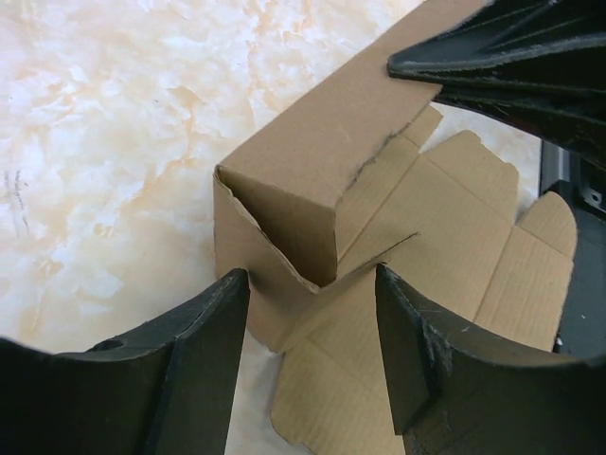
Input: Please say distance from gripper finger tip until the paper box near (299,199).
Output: 46 mm
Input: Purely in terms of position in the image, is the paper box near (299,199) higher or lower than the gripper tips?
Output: higher
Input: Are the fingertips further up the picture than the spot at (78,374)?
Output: yes
